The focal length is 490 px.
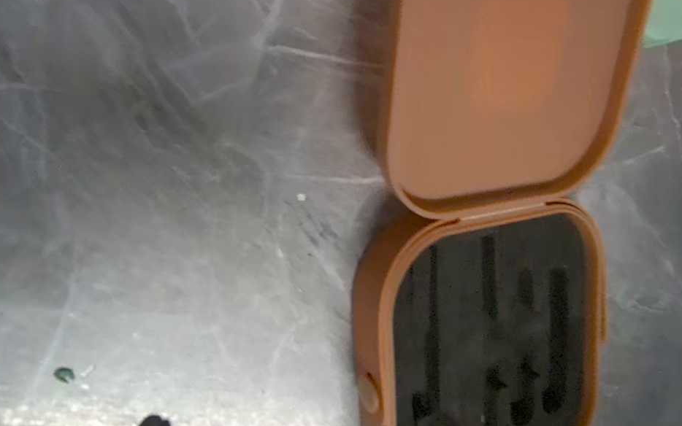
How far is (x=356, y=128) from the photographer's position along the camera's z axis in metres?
0.171

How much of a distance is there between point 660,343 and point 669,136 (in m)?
0.102

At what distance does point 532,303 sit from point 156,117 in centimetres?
16.2

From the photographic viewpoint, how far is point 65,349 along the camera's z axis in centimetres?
14.0

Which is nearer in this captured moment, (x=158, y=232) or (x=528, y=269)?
(x=158, y=232)

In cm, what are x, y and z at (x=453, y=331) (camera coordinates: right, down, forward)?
(4.1, 4.1, 19.3)

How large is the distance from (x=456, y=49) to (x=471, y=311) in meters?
0.094

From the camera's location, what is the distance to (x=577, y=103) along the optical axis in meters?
0.191

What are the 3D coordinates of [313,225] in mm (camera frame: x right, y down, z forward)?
(-10, 4, 170)

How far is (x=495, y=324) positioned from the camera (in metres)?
0.204

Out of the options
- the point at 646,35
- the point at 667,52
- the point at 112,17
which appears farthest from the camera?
the point at 667,52

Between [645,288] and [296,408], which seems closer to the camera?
[296,408]

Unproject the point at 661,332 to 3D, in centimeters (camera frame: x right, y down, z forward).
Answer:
(16.5, 5.7, 27.4)

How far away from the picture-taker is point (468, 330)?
0.197 m

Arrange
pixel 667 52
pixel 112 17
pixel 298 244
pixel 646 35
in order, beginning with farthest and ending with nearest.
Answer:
pixel 667 52 > pixel 646 35 > pixel 298 244 > pixel 112 17

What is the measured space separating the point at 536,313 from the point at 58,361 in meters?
0.177

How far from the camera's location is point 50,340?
13.8 centimetres

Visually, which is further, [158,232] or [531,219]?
[531,219]

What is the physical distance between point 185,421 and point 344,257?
0.237 feet

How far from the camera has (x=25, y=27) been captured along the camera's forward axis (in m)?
0.121

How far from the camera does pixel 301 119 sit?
16.0cm

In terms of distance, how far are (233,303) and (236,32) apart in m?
0.082

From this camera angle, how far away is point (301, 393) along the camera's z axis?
0.180 metres
